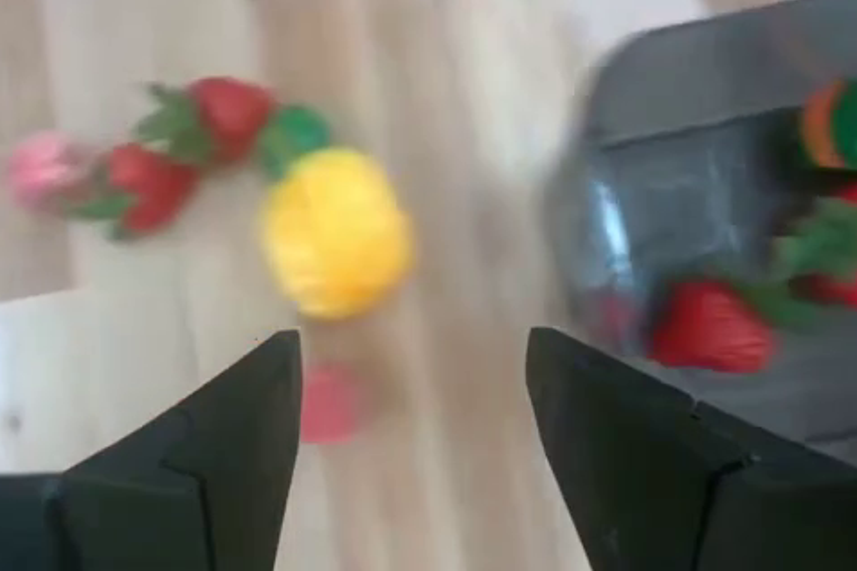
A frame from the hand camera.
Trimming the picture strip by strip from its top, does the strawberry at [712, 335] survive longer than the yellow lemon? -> Yes
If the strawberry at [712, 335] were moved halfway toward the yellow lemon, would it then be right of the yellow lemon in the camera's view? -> Yes
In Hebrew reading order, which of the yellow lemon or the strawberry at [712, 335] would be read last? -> The yellow lemon
